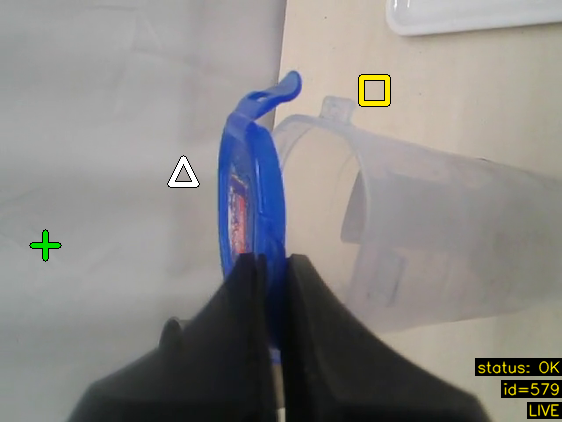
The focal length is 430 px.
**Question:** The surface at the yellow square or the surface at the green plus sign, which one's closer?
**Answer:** The surface at the yellow square is closer.

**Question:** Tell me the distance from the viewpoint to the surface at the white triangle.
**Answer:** I'd estimate 50.6 cm.

